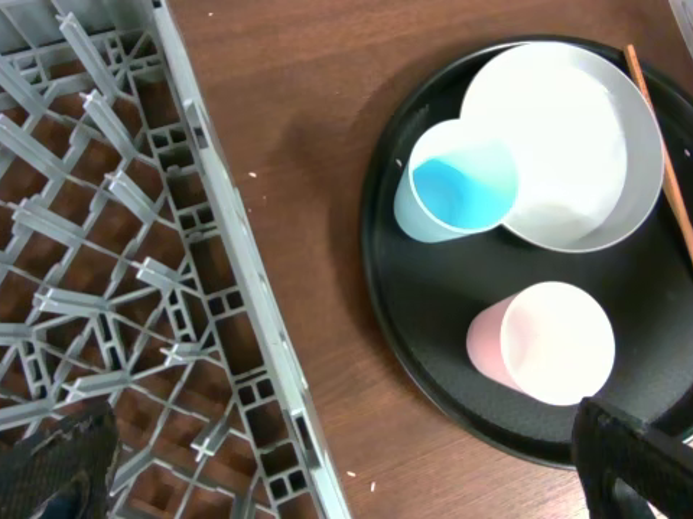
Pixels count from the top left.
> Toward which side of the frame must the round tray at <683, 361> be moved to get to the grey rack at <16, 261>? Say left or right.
left
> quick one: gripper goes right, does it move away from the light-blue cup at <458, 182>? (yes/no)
no
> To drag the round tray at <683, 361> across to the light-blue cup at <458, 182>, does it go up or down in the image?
up
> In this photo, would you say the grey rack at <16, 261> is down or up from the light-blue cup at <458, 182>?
down
